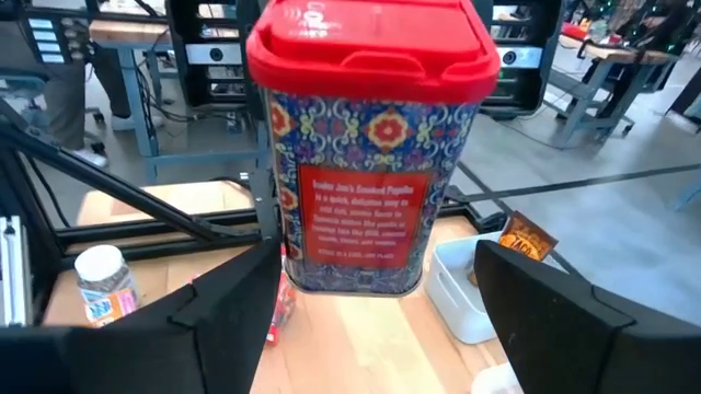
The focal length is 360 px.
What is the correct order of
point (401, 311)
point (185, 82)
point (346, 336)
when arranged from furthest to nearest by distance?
point (401, 311) > point (346, 336) > point (185, 82)

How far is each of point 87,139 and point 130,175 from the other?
1.473 ft

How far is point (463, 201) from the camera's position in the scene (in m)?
0.76

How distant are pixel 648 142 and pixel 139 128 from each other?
445.0 centimetres

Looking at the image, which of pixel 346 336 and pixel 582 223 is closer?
pixel 346 336

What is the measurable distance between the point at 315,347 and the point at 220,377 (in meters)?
0.45

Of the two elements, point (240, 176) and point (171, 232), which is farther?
point (240, 176)

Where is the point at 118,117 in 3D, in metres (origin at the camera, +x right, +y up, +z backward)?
(-1.403, 0.470, -2.154)

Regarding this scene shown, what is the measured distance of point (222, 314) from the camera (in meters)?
0.07

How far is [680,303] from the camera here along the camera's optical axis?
1810mm

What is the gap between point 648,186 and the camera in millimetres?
2800

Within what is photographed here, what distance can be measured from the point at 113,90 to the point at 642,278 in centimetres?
305.6

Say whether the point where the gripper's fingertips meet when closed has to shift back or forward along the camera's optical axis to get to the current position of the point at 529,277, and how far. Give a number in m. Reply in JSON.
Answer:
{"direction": "back", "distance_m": 0.030}

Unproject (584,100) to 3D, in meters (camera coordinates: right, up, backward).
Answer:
(1.990, 0.800, -2.987)

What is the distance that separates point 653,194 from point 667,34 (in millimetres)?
1344

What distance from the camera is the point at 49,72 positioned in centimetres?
152.3

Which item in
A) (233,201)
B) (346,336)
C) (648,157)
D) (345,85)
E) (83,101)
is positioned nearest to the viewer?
(345,85)

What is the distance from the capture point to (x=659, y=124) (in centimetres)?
407.6

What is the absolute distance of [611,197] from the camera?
2580mm

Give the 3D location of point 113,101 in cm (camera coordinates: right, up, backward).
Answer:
(-133.8, 53.1, -200.6)

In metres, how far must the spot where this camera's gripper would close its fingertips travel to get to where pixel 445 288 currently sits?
0.45

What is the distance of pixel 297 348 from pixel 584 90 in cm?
337.3

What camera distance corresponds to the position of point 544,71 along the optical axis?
0.568 ft

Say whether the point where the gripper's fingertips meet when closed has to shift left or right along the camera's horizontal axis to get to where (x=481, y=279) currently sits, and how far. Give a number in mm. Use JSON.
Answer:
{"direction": "right", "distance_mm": 28}

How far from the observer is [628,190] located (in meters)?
2.69

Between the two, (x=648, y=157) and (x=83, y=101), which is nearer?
(x=83, y=101)

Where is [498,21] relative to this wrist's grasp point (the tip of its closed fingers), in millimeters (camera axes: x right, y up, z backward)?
(62, 102, -61)
